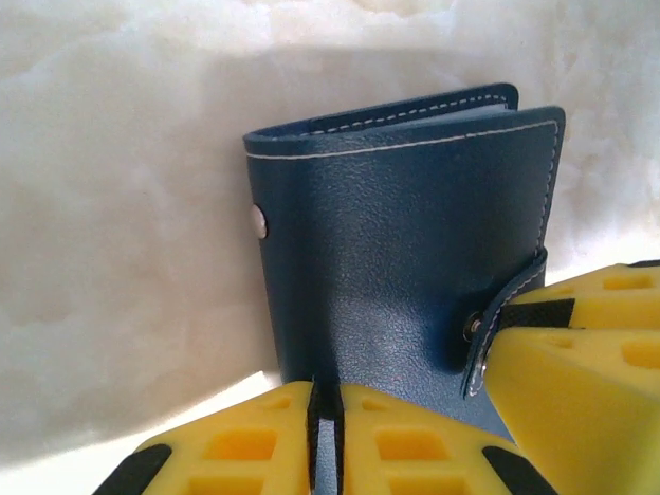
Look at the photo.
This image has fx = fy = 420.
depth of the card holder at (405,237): 9 cm
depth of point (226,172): 8 cm
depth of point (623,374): 7 cm
